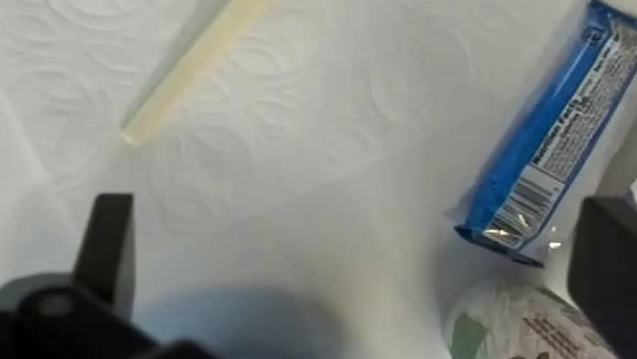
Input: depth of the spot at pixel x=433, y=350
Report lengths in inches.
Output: 17.2
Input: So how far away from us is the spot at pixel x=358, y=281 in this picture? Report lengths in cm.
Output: 40.6
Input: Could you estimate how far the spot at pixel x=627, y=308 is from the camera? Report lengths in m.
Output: 0.151
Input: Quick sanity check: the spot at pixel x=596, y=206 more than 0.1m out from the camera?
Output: yes
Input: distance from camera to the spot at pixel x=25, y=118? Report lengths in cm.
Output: 32.4
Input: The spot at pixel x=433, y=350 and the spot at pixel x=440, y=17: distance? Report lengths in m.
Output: 0.175
